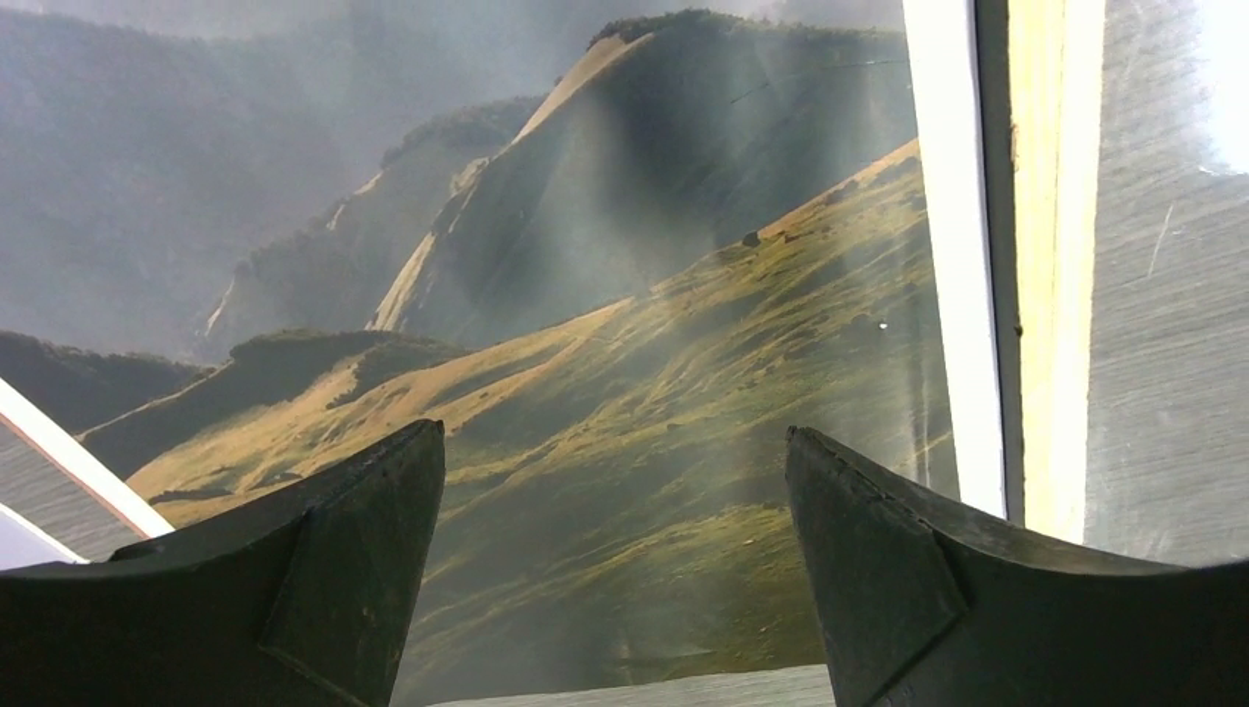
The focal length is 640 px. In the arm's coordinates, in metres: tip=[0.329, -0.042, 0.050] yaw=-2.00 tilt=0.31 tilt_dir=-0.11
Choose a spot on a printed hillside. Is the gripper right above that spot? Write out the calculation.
Printed hillside: pixel (718, 114)
Where the gripper would land: (627, 355)
Gap right in the picture ≈ 0.021 m
Gap up in the picture ≈ 0.066 m
Picture right, in the arm's axes = (cos(yaw), sin(yaw)) = (cos(-2.00), sin(-2.00)) = (-0.416, -0.909)
Picture up, in the arm's axes = (-sin(yaw), cos(yaw)) = (0.909, -0.416)
Move = gap right × picture right + gap up × picture up = 0.021 × (-0.416, -0.909) + 0.066 × (0.909, -0.416) = (0.051, -0.047) m
New position = tip + move = (0.329, -0.042) + (0.051, -0.047) = (0.380, -0.089) m
Distance to move = √(0.051² + (-0.047)²) = 0.069 m
Lined up (within 0.02 m)? 0.069 ≥ 0.02, so no
